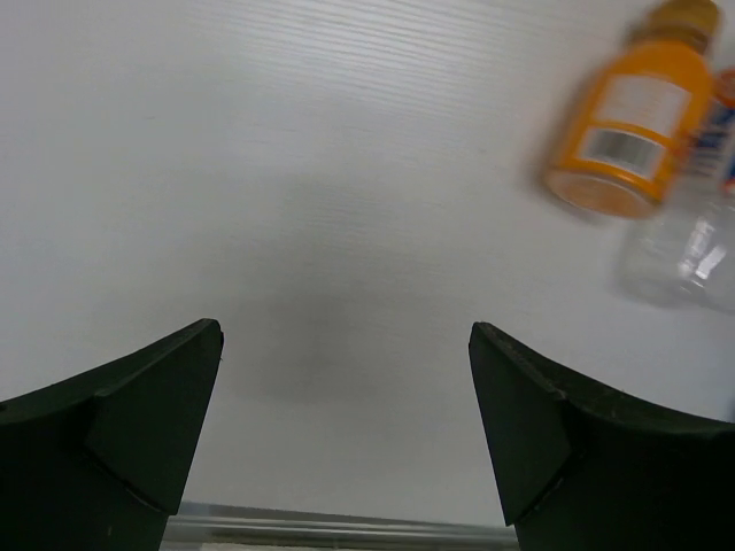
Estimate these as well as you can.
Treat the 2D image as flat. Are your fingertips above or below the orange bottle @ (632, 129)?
below
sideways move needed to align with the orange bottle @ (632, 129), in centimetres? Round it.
right by 15
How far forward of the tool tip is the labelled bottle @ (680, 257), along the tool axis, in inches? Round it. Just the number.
5
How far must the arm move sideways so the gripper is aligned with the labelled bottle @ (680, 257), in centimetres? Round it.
right by 24
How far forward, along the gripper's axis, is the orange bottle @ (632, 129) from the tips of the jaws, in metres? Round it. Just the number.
0.13
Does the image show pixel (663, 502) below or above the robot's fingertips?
below
